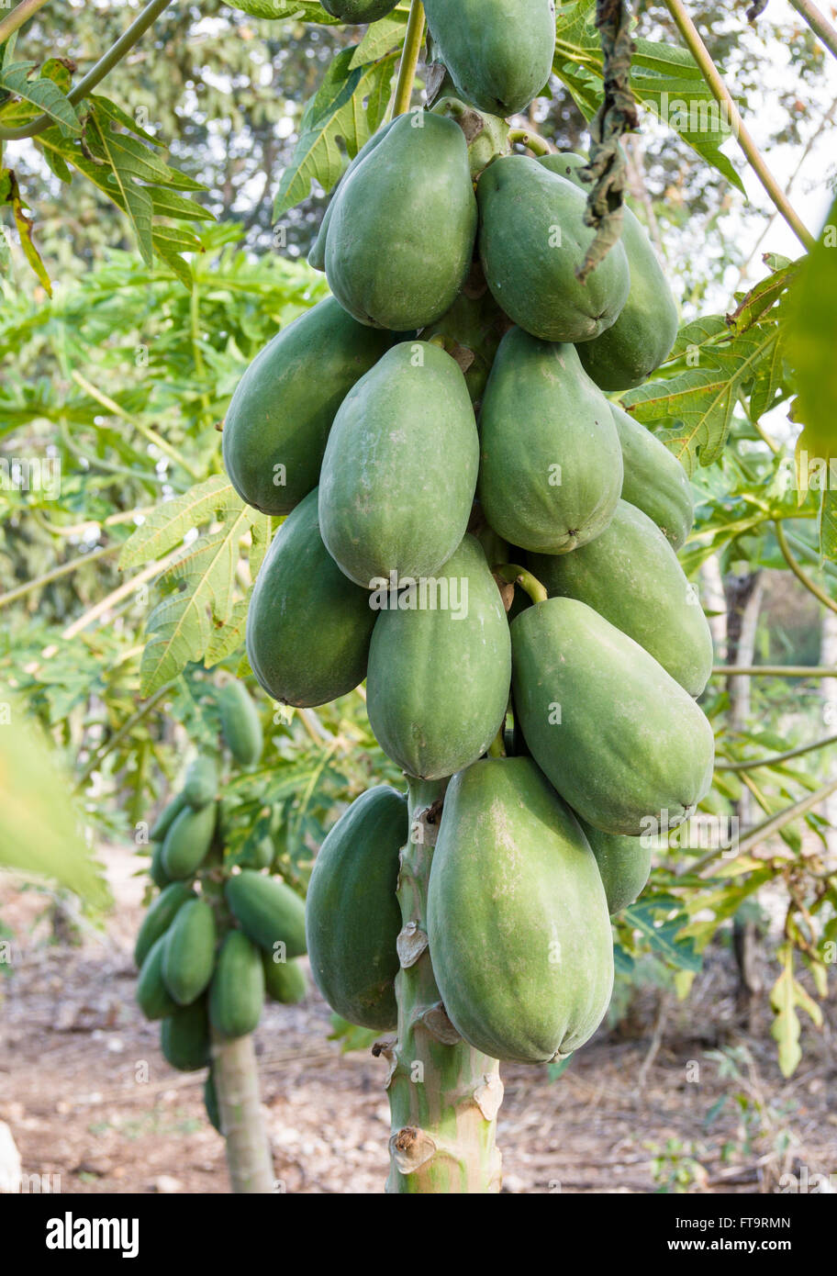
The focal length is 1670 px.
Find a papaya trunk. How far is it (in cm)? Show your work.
Pixel: (435, 1052)
Opposite edges: (412, 784), (447, 1190)
Span in the image = √((447 − 412)² + (1190 − 784)²) = 408 px
Actual span ≈ 31.3 cm
Distance from the camera = focal length × actual span / span in the image = 1670 × 31.3 / 408 = 128.1 cm
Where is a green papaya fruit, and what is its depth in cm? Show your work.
Pixel: (517, 916)
Opposite edges: (494, 758), (537, 1062)
Span in the image = √((537 − 494)² + (1062 − 758)²) = 307 px
Actual span ≈ 21.8 cm
Distance from the camera = focal length × actual span / span in the image = 1670 × 21.8 / 307 = 118.6 cm
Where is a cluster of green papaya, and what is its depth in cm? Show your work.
Pixel: (215, 915)
Opposite edges: (211, 1118), (229, 681)
Span in the image = √((229 − 211)² + (1118 − 681)²) = 437 px
Actual span ≈ 86.8 cm
Distance from the camera = focal length × actual span / span in the image = 1670 × 86.8 / 437 = 331.7 cm
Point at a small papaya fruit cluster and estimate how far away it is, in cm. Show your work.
Pixel: (445, 536)
Opposite edges: (453, 0), (507, 1057)
Span in the image = √((507 − 453)² + (1057 − 0)²) = 1058 px
Actual span ≈ 78.3 cm
Distance from the camera = focal length × actual span / span in the image = 1670 × 78.3 / 1058 = 123.6 cm
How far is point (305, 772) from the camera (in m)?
2.799
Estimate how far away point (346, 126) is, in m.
1.579
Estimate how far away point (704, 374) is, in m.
1.602
